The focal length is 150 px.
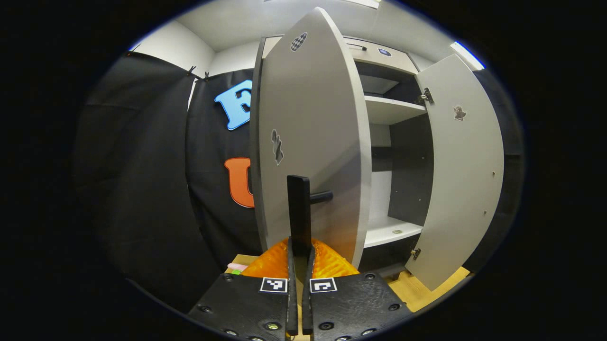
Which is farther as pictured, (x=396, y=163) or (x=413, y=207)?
(x=396, y=163)

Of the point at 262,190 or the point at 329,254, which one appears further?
the point at 262,190

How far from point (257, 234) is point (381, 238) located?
2.157 feet

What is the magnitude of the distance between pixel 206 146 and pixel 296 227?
32.63 inches

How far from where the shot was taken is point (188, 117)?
0.686 metres

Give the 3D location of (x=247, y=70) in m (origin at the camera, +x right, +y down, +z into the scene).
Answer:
(-0.344, -0.744, 0.721)

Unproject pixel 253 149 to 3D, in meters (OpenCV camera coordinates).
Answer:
(-0.095, -0.053, 0.289)

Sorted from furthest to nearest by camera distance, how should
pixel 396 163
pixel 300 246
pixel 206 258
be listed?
pixel 206 258 > pixel 396 163 > pixel 300 246

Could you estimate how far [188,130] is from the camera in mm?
699

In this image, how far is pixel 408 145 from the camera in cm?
44.6

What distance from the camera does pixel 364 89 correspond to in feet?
1.628

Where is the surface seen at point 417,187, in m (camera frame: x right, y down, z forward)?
(0.394, 0.057, 0.406)

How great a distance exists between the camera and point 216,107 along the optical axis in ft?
2.363

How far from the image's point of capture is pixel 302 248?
11.6 cm

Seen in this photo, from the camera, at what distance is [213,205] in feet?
2.427

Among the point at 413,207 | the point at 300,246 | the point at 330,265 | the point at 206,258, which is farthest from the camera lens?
the point at 206,258

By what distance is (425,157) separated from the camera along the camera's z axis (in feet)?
1.171

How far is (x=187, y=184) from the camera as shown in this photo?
712 millimetres

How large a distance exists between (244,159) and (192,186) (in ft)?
1.229

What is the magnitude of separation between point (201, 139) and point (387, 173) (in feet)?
3.214

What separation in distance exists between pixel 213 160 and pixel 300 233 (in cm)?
78.9

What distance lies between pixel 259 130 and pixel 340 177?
0.214 m
